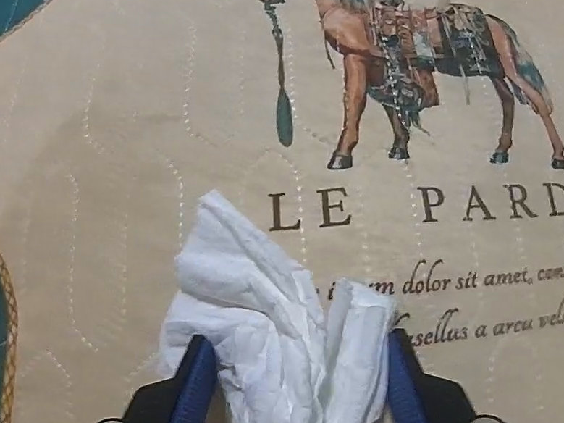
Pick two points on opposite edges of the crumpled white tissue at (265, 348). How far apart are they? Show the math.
Real span: about 6.8 cm
Opposite edges: (175, 294), (380, 418)
Span in the image = sqrt((380 - 175)^2 + (418 - 294)^2) = 240 px
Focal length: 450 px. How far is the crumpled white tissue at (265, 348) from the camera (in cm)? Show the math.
Distance = focal length * real span / span in the image = 450 * 6.8 / 240 = 12.8 cm
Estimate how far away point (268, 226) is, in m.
0.139
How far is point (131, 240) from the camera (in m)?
0.135
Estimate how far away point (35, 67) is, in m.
0.153
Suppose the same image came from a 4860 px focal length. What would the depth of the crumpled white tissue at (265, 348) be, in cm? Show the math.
Distance = focal length * real span / span in the image = 4860 * 6.8 / 240 = 137.7 cm
